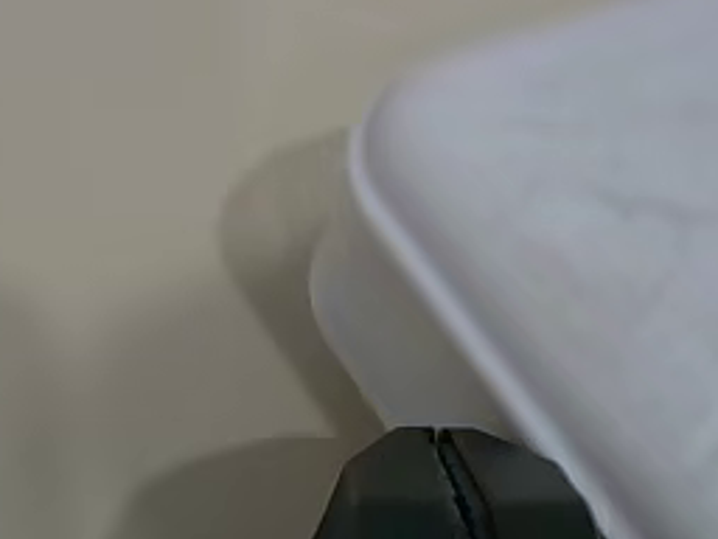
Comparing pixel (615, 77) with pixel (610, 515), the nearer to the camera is pixel (610, 515).
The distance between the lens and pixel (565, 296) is 9.3 cm.
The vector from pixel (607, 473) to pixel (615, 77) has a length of 4.1 cm.
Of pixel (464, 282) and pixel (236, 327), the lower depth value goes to pixel (464, 282).
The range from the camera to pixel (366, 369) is 10.7 cm.
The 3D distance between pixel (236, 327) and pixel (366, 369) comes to 2.0 cm.
